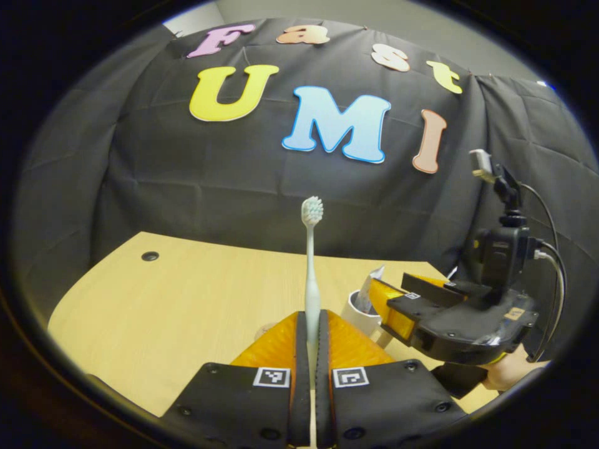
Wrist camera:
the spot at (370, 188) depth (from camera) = 77 cm
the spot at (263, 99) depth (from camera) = 65 cm
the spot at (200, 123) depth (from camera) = 67 cm
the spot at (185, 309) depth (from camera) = 34 cm
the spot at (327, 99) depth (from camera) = 66 cm
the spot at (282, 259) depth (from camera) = 64 cm
